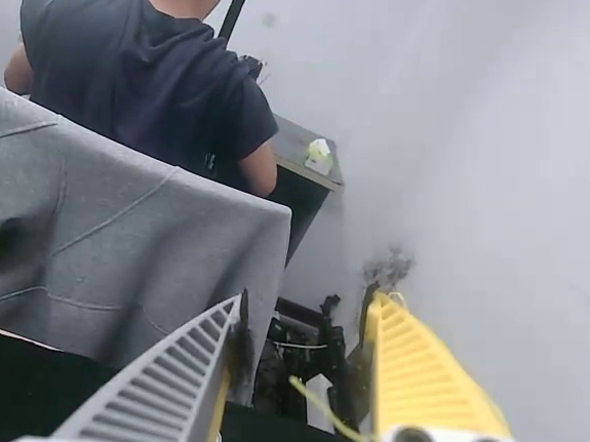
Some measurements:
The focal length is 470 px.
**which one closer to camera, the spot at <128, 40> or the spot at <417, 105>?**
The spot at <128, 40>

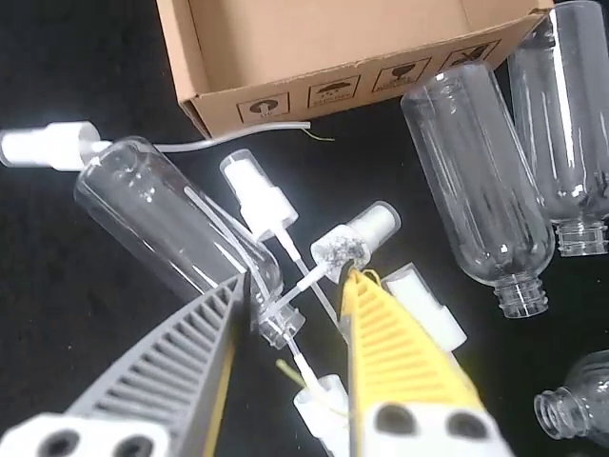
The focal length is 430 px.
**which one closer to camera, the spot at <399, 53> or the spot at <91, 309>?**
The spot at <399, 53>

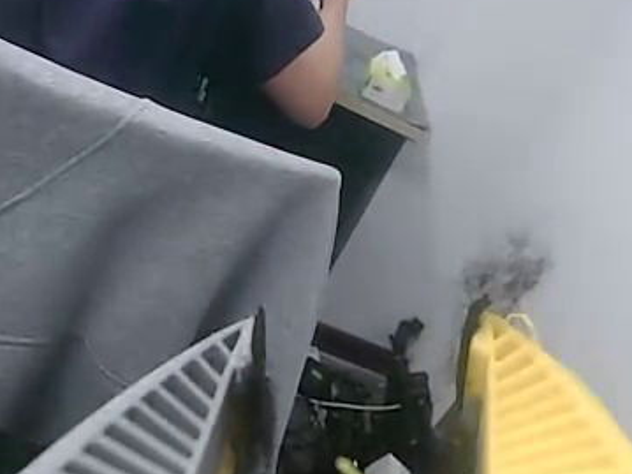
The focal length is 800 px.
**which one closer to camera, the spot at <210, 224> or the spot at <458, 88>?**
The spot at <210, 224>

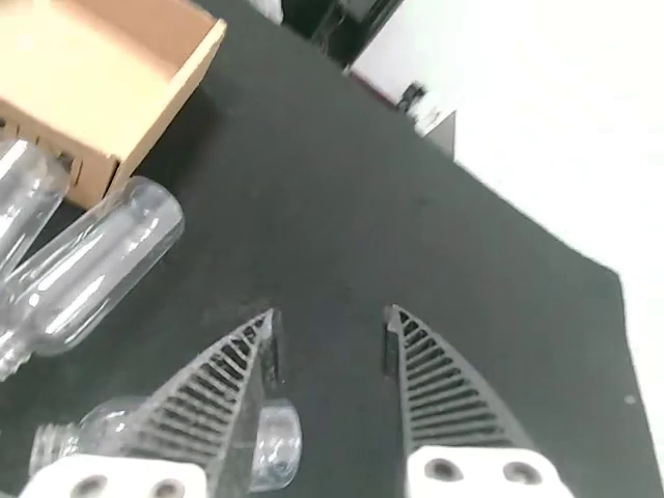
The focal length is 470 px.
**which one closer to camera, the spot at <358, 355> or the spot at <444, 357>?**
The spot at <444, 357>

